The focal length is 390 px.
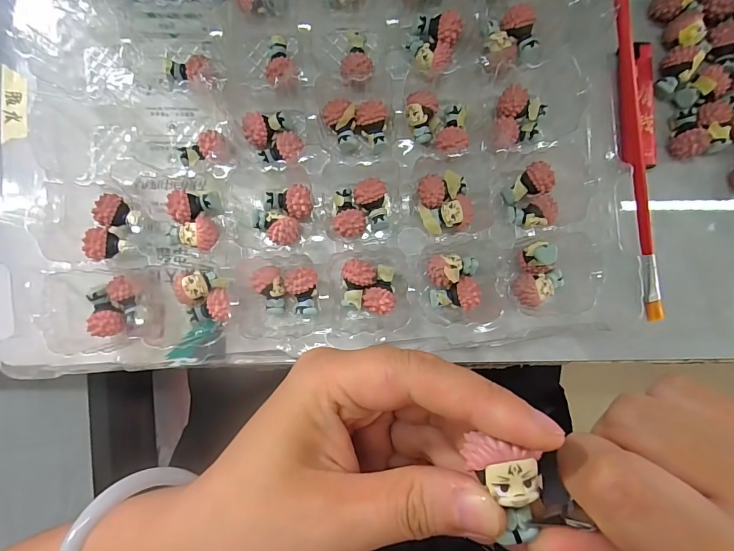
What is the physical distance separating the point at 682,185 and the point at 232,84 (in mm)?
304

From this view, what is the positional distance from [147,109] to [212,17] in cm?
7.1

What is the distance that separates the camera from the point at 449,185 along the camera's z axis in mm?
237

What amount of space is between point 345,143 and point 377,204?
0.041 metres

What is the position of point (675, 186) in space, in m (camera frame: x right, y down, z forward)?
(0.208, -0.060, 0.264)

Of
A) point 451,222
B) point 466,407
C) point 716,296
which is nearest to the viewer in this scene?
point 466,407

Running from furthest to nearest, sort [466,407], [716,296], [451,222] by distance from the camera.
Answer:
[716,296], [451,222], [466,407]

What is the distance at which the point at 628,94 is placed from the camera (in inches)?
8.97

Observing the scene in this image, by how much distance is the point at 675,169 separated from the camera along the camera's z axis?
0.261 meters

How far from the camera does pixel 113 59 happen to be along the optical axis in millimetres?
250

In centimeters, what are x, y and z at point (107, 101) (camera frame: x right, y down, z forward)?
(-16.5, -11.1, 24.9)

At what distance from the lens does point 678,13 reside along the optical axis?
0.245 metres

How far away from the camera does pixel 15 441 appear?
0.541 metres

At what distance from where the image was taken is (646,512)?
0.089 meters

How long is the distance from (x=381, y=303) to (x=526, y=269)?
9.1cm

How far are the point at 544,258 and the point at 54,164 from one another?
302 mm

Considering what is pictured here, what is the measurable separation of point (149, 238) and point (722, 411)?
0.917ft

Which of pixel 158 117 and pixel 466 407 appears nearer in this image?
pixel 466 407

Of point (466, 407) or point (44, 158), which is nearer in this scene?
point (466, 407)

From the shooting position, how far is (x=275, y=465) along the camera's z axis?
11.2 cm

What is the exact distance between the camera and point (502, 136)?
23.3 centimetres

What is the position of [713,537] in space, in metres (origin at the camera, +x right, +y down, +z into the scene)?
(0.078, 0.059, 0.088)
